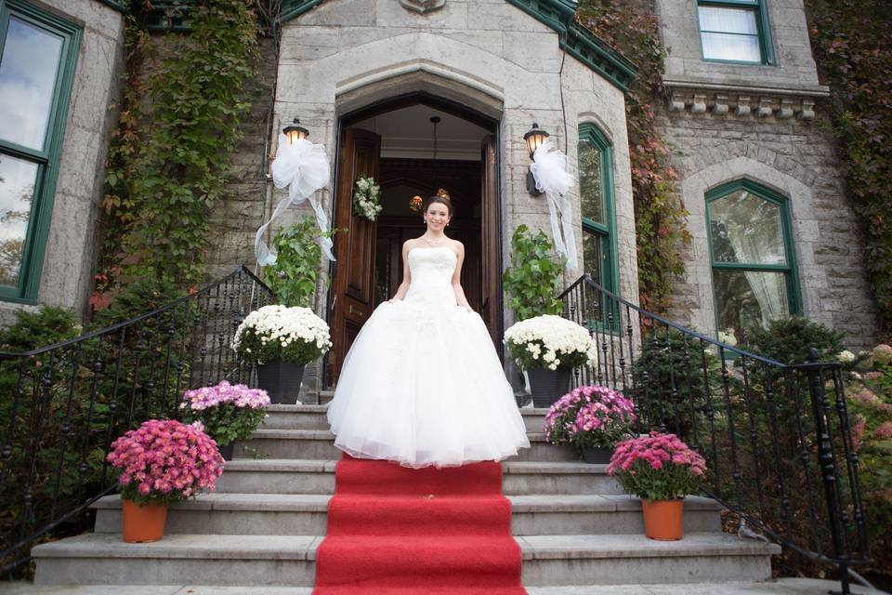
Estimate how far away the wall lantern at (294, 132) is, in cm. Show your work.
Opposite edges: (292, 120), (308, 137)
Real size ≈ 23.1 cm
Apparent size = √((308 - 292)² + (137 - 120)²) = 23 px
Focal length ≈ 550 px
Depth = focal length × real size / apparent size = 550 × 23.1 / 23 = 552.4 cm
